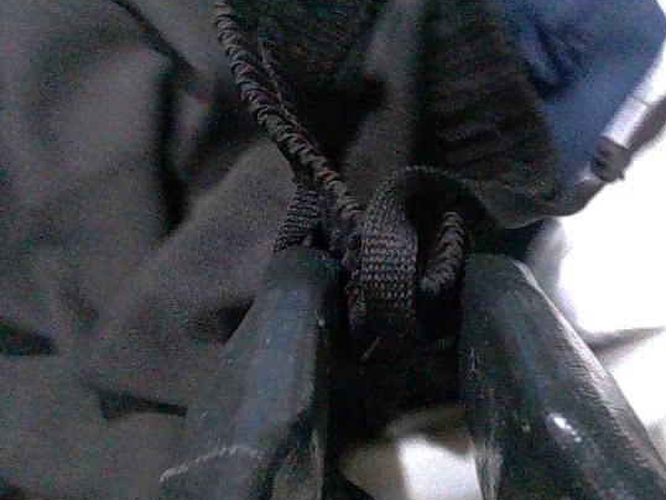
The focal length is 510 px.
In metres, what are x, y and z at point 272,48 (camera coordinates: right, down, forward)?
(-0.011, -0.037, 0.092)

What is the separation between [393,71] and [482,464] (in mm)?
72

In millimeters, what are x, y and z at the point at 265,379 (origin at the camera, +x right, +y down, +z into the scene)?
(-8, 15, 60)

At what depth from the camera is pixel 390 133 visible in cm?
9.8

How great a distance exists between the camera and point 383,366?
0.080 m

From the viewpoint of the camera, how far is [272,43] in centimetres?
9.2

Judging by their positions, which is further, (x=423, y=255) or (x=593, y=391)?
(x=423, y=255)

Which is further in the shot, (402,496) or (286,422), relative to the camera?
(402,496)

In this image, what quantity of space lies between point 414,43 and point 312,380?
2.82 inches

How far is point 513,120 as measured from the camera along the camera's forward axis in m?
0.100

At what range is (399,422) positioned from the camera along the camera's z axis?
9.1 centimetres

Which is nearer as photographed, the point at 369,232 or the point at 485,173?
the point at 369,232

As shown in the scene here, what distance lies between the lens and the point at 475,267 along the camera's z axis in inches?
3.01

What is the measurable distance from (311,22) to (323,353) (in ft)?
0.211

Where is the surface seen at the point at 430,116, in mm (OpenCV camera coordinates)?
(20, -27, 101)

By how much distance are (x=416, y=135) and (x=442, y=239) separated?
1.11 inches

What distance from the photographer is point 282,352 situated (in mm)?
63

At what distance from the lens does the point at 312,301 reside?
70mm

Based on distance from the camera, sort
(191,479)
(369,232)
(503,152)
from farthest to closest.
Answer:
(503,152) → (369,232) → (191,479)

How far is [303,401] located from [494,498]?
3.1 cm

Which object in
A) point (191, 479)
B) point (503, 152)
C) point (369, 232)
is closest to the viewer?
point (191, 479)

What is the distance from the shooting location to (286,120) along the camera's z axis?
0.287 feet

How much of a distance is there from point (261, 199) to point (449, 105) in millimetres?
44
